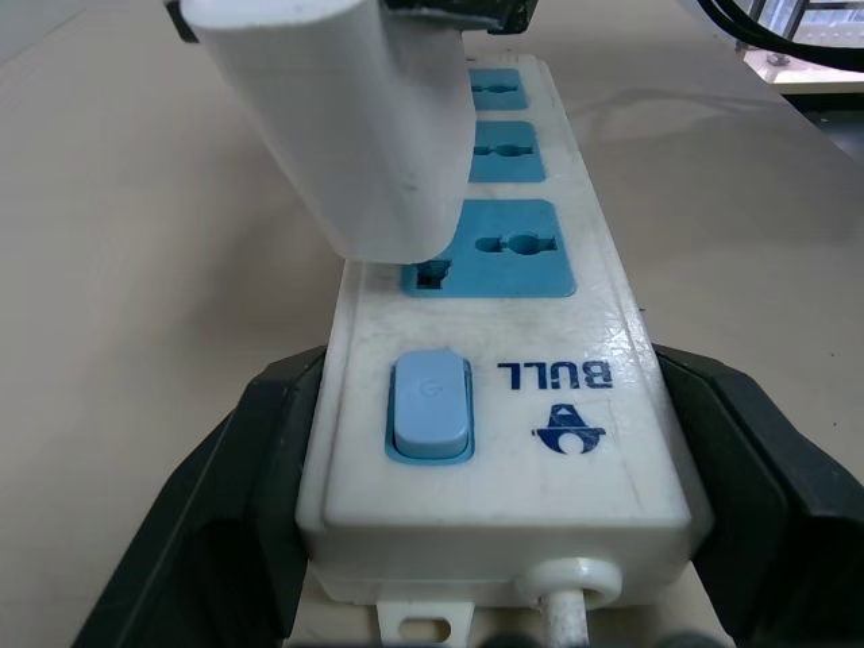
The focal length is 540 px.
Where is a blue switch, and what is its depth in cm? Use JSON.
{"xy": [432, 404], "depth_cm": 7.8}
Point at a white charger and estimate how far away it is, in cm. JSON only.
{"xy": [338, 122], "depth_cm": 6.2}
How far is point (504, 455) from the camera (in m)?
0.075
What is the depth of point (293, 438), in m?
0.076
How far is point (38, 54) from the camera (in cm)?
27.3
